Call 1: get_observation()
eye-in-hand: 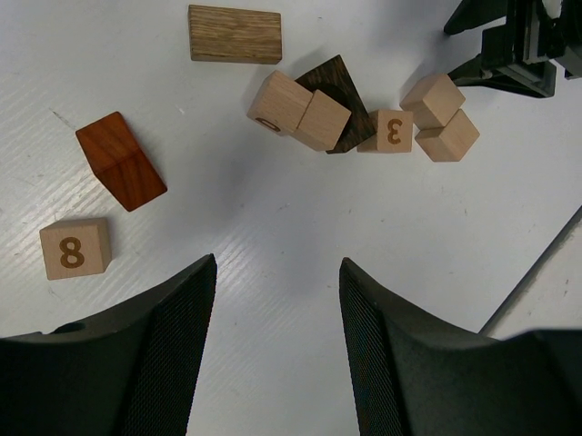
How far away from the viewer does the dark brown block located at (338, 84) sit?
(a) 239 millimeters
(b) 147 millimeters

(a)

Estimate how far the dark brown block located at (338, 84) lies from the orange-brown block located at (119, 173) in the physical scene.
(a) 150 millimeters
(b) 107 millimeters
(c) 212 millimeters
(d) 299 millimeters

(a)

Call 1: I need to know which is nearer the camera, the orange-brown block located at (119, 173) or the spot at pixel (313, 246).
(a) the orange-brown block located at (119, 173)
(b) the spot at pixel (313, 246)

(a)

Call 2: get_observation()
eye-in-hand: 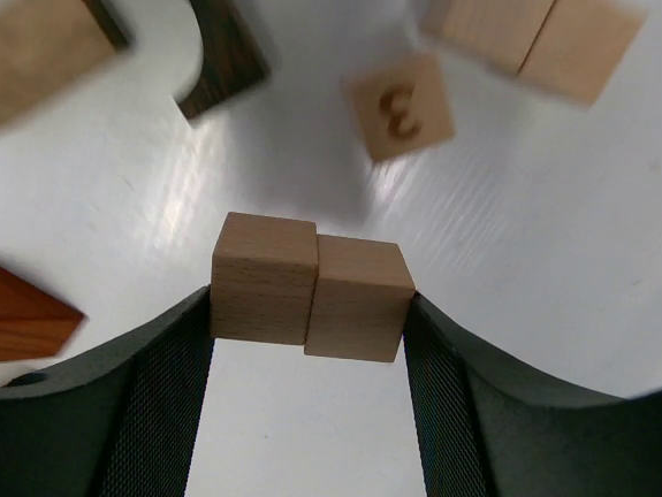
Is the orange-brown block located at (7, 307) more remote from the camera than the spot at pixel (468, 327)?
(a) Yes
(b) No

(b)

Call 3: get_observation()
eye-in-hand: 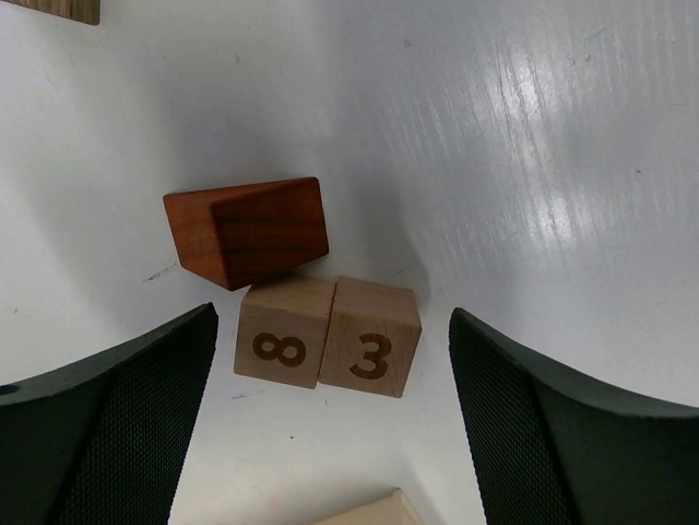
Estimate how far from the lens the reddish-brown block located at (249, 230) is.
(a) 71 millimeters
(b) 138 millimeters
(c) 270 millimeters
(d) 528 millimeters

(b)

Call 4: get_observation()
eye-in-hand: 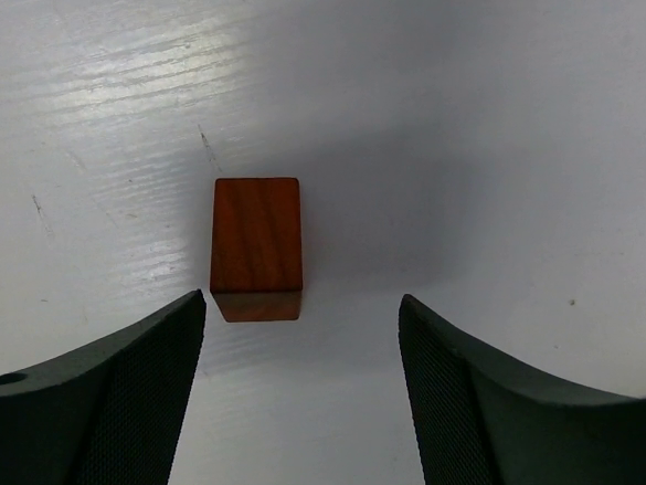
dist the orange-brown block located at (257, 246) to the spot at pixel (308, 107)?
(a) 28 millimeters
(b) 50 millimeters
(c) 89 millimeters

(b)

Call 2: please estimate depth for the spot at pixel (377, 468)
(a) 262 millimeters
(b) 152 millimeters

(a)

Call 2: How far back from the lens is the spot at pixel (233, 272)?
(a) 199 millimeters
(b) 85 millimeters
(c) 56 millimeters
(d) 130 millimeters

(d)

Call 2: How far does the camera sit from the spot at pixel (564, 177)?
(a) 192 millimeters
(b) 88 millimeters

(a)

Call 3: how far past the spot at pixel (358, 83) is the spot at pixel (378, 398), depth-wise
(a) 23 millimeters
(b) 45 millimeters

(b)

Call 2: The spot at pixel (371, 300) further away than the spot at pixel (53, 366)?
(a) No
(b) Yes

(b)

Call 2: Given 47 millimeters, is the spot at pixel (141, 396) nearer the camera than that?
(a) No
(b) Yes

(a)

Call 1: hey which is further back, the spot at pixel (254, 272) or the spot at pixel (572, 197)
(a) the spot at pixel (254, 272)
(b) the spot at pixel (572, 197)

(b)

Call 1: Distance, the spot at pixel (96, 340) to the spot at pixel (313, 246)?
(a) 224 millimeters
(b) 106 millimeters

(a)

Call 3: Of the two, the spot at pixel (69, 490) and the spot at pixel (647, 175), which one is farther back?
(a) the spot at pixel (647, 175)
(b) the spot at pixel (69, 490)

(a)

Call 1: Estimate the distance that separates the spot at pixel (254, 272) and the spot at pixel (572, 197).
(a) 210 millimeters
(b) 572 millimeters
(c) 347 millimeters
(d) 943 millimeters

(c)

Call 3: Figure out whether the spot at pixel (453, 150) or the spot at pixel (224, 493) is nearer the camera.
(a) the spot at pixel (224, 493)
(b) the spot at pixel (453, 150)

(b)

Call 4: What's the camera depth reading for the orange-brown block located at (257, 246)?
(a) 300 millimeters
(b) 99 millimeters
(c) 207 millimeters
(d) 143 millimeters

(d)

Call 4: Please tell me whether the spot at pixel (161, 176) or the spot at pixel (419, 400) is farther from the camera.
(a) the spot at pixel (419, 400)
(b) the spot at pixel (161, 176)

(b)

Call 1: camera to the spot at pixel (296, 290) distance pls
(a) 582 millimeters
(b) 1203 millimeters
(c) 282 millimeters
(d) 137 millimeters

(c)

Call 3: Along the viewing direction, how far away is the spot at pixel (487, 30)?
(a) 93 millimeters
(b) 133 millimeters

(b)

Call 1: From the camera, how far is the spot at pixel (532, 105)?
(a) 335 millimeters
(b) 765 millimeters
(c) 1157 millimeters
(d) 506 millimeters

(a)

